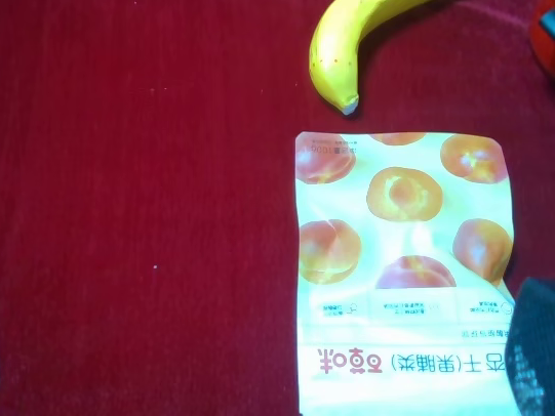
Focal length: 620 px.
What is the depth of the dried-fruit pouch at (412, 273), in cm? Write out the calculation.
Real span ≈ 12.0 cm
Endpoints: (299, 275), (503, 272)
Apparent span = √((503 - 299)² + (275 - 272)²) = 204 px
Distance = focal length × real span / apparent span = 620 × 12.0 / 204 = 36.5 cm
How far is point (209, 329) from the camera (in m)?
0.362
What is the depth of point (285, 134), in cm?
43.1
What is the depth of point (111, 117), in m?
0.435
